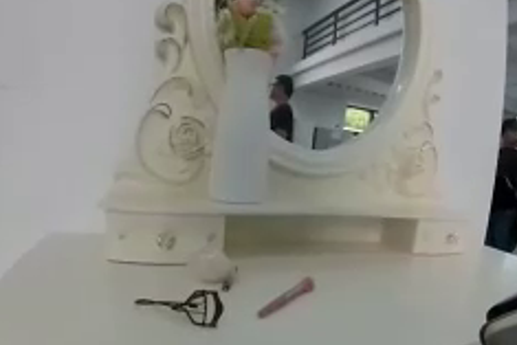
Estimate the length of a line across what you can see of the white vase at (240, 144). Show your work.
True size ≈ 23.6 cm
Endpoints: (237, 203), (245, 49)
Apparent size = √((245 − 237)² + (203 − 49)²) = 154 px
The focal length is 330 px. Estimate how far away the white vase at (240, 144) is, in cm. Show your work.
Distance from the camera = focal length × true size ÷ apparent size = 330 × 23.6 ÷ 154 = 50.6 cm
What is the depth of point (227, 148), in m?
0.498
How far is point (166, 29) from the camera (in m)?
0.511
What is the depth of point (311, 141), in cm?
66.6
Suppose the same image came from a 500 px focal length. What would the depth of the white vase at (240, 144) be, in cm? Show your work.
Distance from the camera = focal length × true size ÷ apparent size = 500 × 23.6 ÷ 154 = 76.6 cm
